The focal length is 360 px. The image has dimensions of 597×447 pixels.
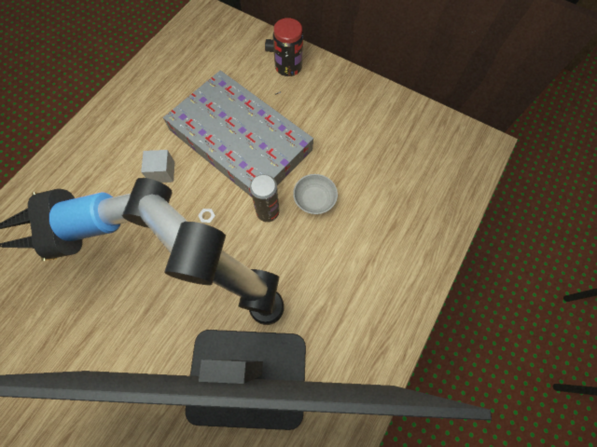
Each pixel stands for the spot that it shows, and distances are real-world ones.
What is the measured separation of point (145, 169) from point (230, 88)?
28.5 centimetres

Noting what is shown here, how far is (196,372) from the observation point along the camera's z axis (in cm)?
69.2

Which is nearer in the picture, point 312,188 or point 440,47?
point 312,188

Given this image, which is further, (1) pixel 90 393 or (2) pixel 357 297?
(2) pixel 357 297

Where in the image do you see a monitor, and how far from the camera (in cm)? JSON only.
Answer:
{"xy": [240, 345], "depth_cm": 71.1}

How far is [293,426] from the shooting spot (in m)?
0.662

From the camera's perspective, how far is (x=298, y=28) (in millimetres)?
858

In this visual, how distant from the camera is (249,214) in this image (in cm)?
82.0

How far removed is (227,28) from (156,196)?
2.370ft

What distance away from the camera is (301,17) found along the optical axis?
119.6 cm

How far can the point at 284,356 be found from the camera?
0.705 metres

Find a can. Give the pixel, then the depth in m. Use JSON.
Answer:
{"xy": [265, 197], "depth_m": 0.692}

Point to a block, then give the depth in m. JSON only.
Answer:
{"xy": [158, 166], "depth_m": 0.800}

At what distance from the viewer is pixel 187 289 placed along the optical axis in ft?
2.488

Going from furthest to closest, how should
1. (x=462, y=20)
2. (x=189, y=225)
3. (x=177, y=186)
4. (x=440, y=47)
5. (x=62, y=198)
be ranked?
(x=440, y=47), (x=462, y=20), (x=177, y=186), (x=62, y=198), (x=189, y=225)

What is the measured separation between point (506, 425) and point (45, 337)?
158.8 cm

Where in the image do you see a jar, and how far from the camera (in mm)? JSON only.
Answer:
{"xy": [288, 47], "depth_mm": 865}

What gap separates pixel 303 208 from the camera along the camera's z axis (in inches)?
31.92

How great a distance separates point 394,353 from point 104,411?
0.563 metres

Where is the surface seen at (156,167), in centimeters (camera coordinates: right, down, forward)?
(-31.4, -12.5, 79.9)

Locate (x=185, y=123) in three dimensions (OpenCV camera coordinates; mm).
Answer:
(-264, -234, 843)
